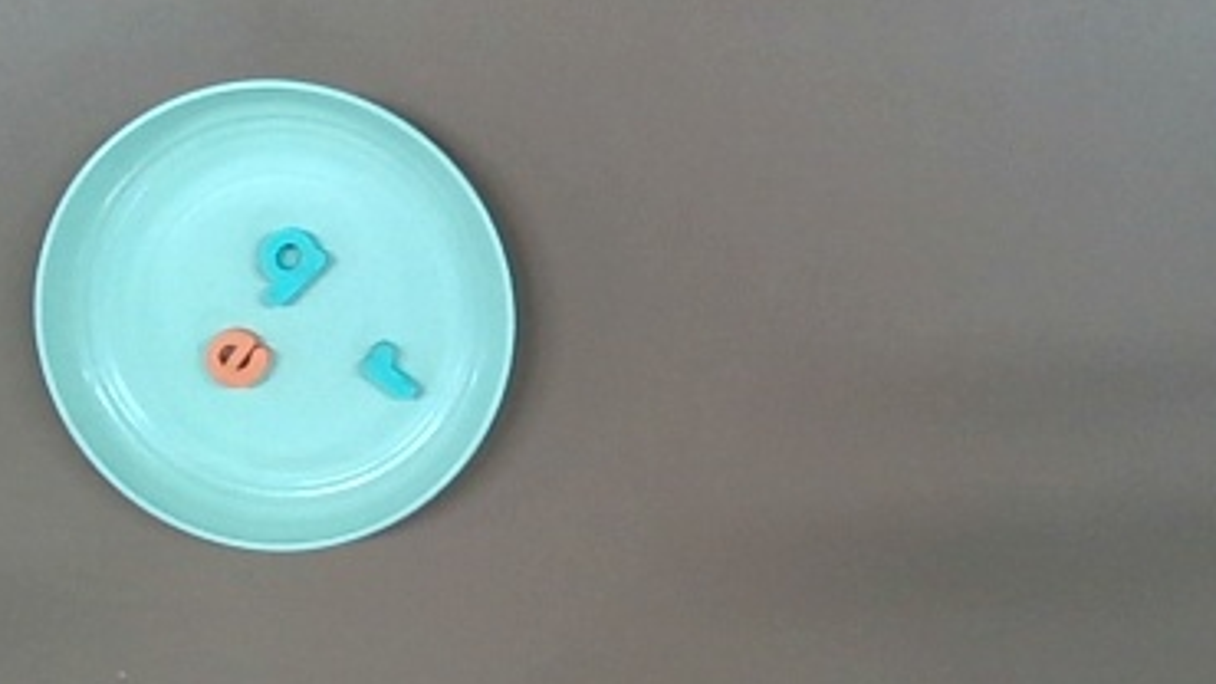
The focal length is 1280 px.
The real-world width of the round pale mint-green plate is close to 19.8cm.
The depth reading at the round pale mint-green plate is 55.8cm.
